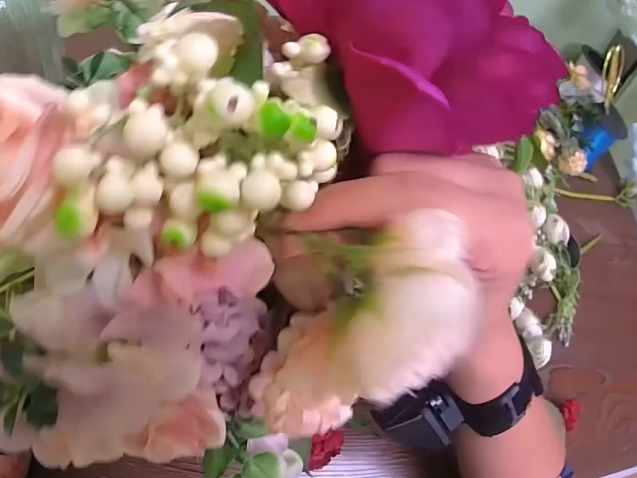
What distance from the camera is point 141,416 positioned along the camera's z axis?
121mm

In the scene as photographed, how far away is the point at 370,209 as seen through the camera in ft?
0.456

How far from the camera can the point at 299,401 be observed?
14.0cm

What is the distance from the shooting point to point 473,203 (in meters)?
0.139

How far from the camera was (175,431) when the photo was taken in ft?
0.459

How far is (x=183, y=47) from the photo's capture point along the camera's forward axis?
99mm

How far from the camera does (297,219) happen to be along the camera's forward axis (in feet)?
0.488

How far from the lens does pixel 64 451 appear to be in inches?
4.67
